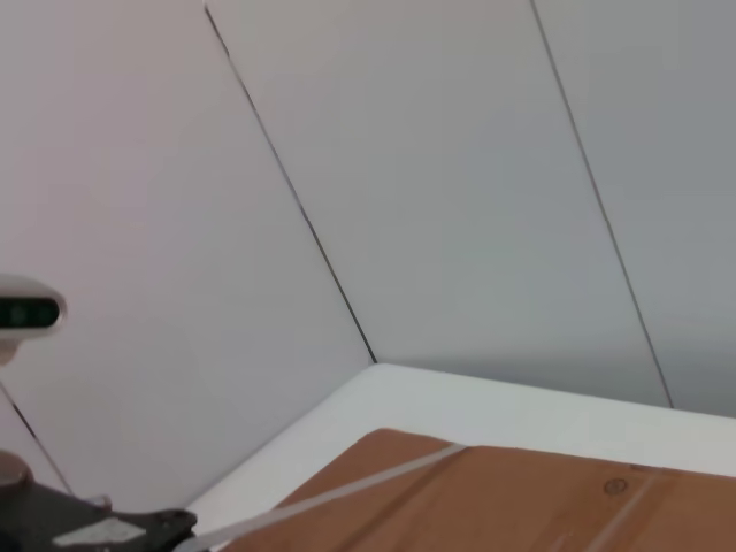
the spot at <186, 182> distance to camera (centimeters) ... 90.6
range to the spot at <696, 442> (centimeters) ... 57.6
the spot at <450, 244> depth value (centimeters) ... 81.2
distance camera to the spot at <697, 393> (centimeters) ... 66.4
